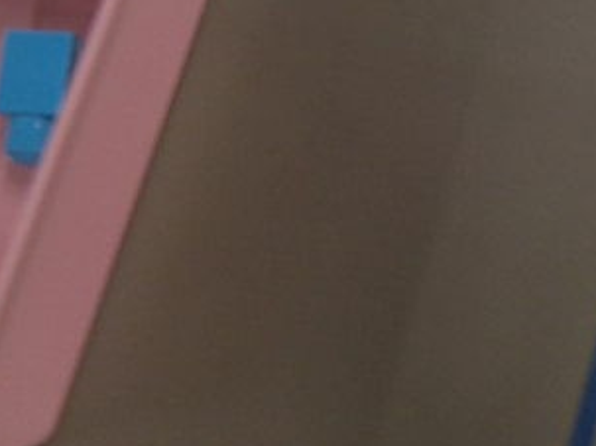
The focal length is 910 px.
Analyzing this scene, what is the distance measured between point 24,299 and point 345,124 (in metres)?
0.153

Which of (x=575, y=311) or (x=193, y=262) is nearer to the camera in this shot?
(x=575, y=311)

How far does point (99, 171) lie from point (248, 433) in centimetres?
12.8

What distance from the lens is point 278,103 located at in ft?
1.382

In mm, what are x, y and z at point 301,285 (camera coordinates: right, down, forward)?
(2, 28, 409)

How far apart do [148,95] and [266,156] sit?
0.059 meters

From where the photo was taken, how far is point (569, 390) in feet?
1.249

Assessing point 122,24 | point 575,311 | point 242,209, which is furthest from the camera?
point 242,209

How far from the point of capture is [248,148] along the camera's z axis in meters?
0.421

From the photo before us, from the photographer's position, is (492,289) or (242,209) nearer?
(492,289)

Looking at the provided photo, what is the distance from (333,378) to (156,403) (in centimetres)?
7.8

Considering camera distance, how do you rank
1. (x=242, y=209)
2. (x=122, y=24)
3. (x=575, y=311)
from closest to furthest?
(x=122, y=24), (x=575, y=311), (x=242, y=209)

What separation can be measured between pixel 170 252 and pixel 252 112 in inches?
2.87

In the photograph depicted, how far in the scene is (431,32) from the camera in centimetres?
41.1

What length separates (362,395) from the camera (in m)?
0.398

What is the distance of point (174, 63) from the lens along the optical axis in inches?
16.38

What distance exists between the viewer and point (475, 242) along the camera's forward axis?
39.6cm

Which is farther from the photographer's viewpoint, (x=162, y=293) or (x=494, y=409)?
(x=162, y=293)

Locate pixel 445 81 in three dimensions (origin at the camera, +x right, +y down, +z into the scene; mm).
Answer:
(67, -64, 407)

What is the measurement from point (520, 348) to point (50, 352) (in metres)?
0.192

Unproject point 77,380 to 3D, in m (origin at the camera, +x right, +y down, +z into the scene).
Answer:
(-0.095, 0.068, 0.423)

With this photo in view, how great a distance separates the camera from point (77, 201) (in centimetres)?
36.4

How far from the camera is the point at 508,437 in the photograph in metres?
0.384
